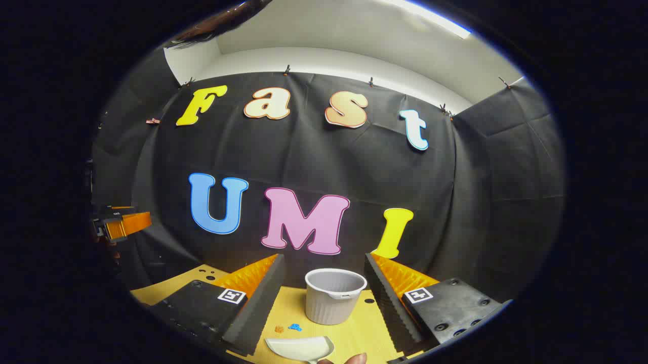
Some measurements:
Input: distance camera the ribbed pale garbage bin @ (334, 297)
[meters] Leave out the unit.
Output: 0.37
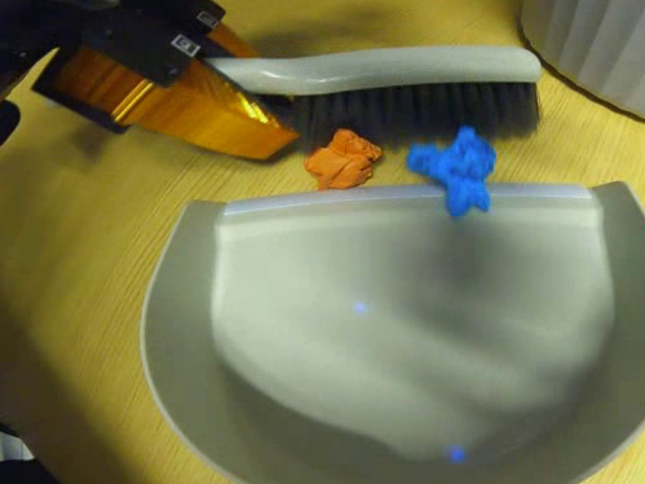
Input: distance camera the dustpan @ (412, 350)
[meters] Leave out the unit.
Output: 0.17
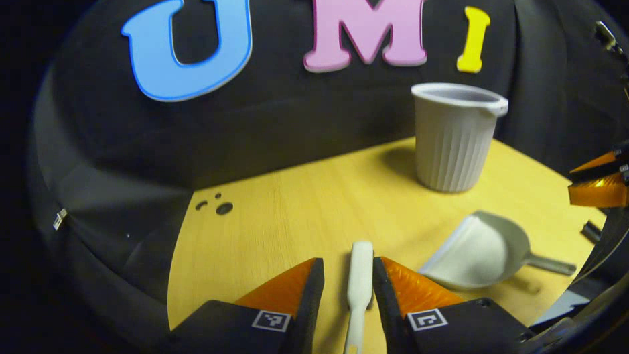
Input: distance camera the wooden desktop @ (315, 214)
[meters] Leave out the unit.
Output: 0.46
